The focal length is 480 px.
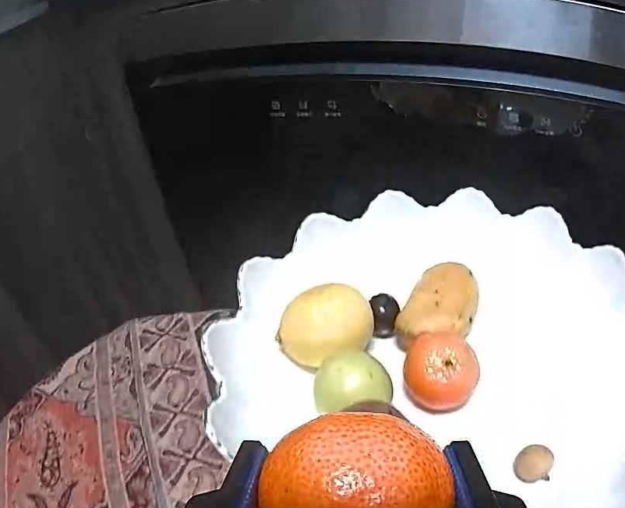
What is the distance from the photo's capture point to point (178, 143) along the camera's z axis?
1.673 feet

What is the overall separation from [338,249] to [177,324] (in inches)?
5.86

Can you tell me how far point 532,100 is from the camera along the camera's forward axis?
35.9 centimetres

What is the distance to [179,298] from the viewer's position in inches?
26.25

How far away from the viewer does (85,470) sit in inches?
11.25

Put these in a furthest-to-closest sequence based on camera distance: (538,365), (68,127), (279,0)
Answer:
(68,127)
(279,0)
(538,365)

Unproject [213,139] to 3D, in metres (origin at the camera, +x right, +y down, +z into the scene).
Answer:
(-0.105, -0.123, 0.493)

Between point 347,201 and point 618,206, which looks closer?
point 618,206

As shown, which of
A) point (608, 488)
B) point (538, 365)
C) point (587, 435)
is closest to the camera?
point (608, 488)

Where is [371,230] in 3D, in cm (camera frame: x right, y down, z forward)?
(4.4, -1.8, 36.1)

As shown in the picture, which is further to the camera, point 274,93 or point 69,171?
point 69,171

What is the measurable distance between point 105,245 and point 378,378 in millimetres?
413

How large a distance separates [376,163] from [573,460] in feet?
1.032

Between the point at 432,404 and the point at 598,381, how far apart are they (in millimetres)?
115

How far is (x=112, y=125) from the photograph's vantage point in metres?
0.512

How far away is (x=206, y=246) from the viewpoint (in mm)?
599

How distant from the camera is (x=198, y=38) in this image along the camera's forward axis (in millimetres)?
421

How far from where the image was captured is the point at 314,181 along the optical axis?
0.487 meters

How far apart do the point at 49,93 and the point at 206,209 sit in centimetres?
23.3

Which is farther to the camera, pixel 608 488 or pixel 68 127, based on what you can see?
pixel 68 127

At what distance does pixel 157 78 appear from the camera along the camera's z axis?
0.465 m

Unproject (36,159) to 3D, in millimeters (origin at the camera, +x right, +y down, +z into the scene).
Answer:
(-282, -106, 428)

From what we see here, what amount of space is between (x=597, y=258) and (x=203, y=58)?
38.9 cm
